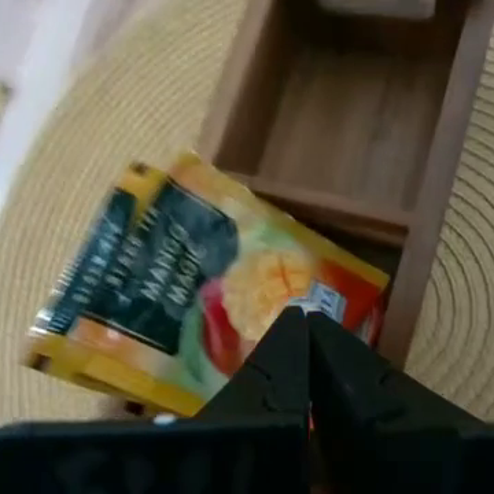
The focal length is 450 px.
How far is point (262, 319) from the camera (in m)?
0.123
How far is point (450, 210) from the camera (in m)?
0.166
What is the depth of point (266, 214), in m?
0.132
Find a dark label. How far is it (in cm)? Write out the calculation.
Location: (179, 249)
Edge pixels: (126, 334), (207, 203)
Size in the image = √((207 − 126)² + (334 − 203)²) = 154 px
Physical size ≈ 4.2 cm
Distance from the camera = focal length × physical size ÷ size in the image = 450 × 4.2 ÷ 154 = 12.3 cm
